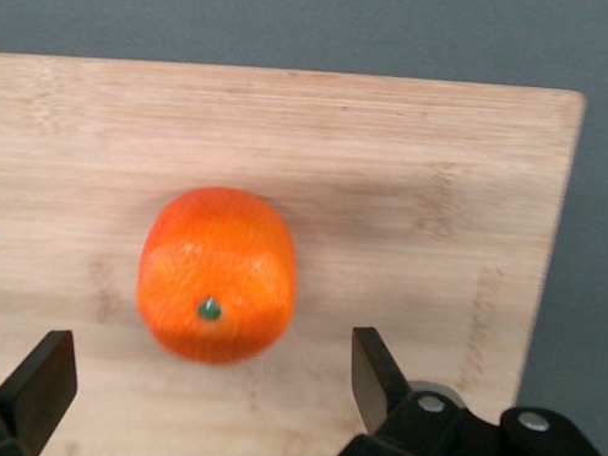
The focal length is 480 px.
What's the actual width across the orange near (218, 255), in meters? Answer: 0.061 m
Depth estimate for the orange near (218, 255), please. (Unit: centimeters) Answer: 17.3 cm
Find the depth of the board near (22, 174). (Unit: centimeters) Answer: 22.1 cm
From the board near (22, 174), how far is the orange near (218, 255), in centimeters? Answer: 11.0 cm
